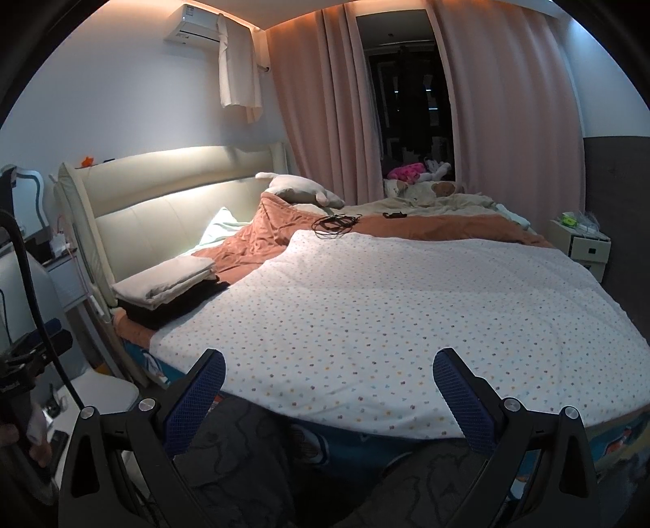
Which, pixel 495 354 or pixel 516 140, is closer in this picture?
pixel 495 354

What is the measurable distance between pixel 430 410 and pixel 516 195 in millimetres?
1777

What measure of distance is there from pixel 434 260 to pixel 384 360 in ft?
1.819

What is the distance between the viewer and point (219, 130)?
59.98 inches

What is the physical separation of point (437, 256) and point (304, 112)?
165.3 centimetres

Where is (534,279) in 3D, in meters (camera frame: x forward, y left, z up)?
(0.623, -0.681, 0.005)

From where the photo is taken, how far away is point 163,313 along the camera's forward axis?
0.637 metres

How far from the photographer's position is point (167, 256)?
1053mm

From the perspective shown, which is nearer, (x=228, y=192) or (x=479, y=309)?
(x=479, y=309)

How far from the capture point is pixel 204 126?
1382 millimetres

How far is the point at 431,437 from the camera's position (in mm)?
326

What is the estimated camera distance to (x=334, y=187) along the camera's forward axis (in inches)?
78.01

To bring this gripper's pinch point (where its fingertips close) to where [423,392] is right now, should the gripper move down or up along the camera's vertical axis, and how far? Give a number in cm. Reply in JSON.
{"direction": "down", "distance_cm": 16.1}

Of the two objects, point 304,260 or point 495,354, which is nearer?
point 495,354

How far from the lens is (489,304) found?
0.580 metres

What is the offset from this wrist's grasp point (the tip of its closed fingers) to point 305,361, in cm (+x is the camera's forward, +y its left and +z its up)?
(35.8, 4.7, -12.6)

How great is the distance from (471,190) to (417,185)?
0.427 m

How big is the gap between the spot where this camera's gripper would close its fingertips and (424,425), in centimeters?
33.1

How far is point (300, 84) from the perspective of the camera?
1.596 m

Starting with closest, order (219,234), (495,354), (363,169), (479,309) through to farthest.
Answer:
(495,354) < (479,309) < (219,234) < (363,169)

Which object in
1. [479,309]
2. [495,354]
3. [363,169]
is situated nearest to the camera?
[495,354]

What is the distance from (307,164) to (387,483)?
213.2cm

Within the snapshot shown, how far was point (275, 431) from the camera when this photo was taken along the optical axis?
0.403 meters

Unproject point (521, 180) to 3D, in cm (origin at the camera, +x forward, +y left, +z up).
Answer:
(129.6, -138.3, 71.5)

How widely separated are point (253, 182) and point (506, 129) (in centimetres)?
191.3

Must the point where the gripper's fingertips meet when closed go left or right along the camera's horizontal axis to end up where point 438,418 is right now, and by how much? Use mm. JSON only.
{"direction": "right", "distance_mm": 182}

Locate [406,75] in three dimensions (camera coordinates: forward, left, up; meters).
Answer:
(1.550, -0.680, 1.771)
